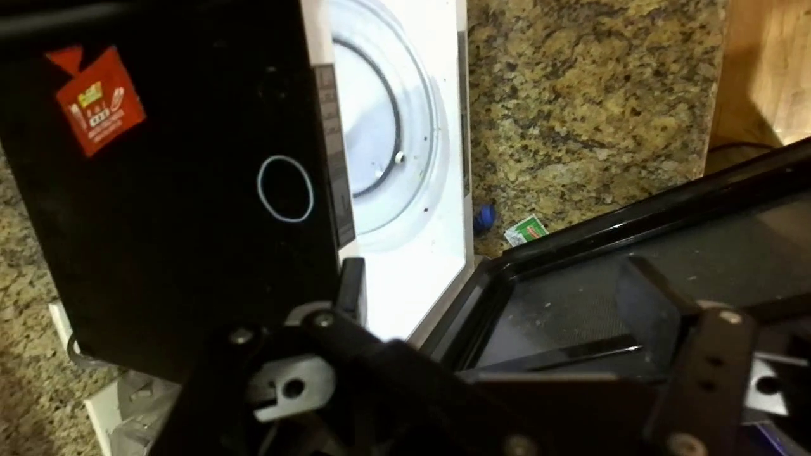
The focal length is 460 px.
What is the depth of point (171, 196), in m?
0.31
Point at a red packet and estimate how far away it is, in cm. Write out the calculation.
Location: (101, 102)
Opposite edges: (73, 47), (116, 137)
Apparent span = sqrt((116 - 73)^2 + (137 - 47)^2) = 100 px
Actual span: about 6.0 cm
Distance from the camera = focal length * actual span / apparent span = 460 * 6.0 / 100 = 27.6 cm
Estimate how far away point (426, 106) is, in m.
0.45
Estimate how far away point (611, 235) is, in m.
0.42
